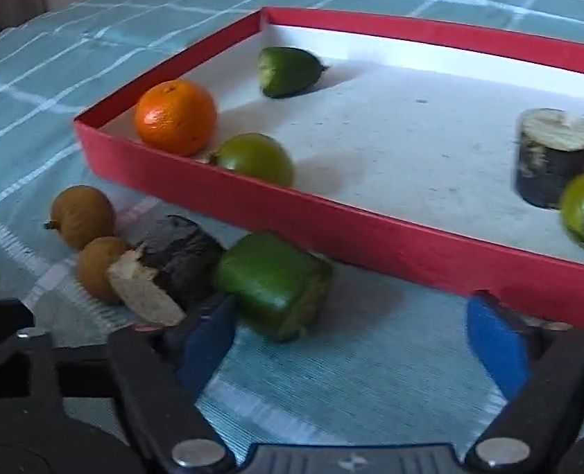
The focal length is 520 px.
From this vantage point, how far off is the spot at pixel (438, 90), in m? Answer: 0.29 m
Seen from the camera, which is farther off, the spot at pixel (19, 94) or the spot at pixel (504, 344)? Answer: The spot at pixel (19, 94)
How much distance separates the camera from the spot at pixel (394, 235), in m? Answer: 0.17 m
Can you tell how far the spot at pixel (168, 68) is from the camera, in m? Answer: 0.30 m
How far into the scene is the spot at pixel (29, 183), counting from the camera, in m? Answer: 0.27 m
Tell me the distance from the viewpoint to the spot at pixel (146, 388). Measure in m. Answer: 0.08 m
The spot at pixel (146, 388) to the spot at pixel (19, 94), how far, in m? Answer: 0.40 m
